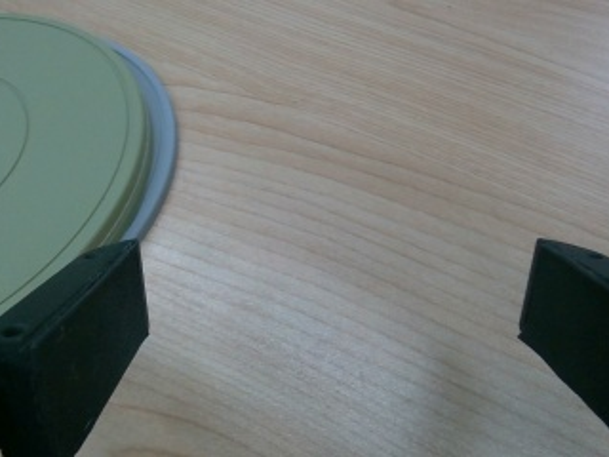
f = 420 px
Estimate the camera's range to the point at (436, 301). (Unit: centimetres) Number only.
13
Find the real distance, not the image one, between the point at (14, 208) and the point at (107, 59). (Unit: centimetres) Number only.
7
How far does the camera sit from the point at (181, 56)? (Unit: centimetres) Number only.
19
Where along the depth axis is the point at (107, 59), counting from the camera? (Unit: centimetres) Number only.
17
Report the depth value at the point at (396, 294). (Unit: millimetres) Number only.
131
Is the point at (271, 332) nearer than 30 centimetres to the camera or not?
Yes.
